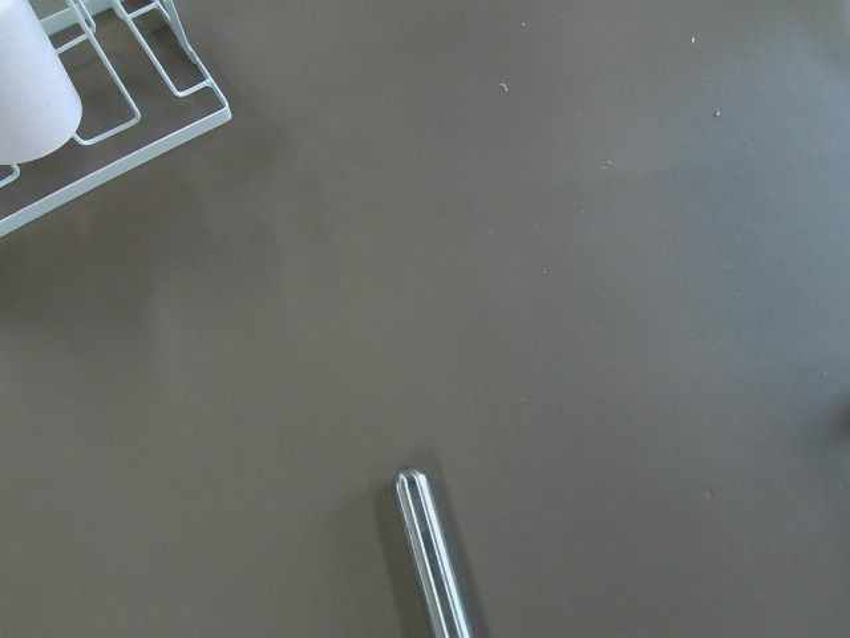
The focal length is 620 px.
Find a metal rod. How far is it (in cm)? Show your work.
Location: (438, 581)
Edges: (414, 560), (447, 550)
Size in pixels = √((447 − 414)² + (560 − 550)²) = 34 px
Physical size ≈ 2.1 cm
Depth = focal length × physical size ÷ size in pixels = 620 × 2.1 ÷ 34 = 38.3 cm
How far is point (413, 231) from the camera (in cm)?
44.4
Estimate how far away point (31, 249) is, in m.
0.408
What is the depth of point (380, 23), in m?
0.486
